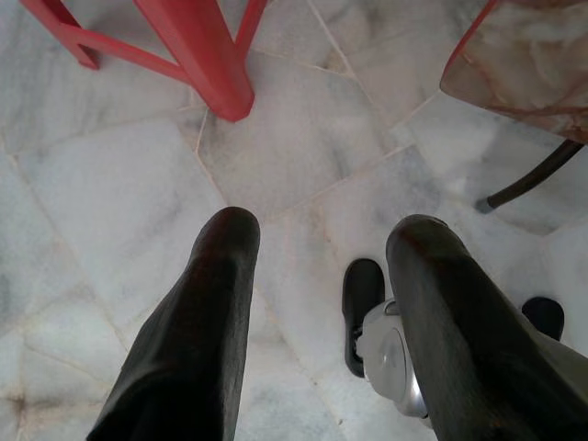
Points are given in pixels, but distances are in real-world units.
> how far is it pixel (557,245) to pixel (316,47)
54.7 cm.
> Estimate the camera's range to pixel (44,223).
68.3 cm.
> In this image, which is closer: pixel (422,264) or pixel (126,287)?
Pixel (422,264).
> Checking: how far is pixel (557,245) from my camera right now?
63.3 cm.
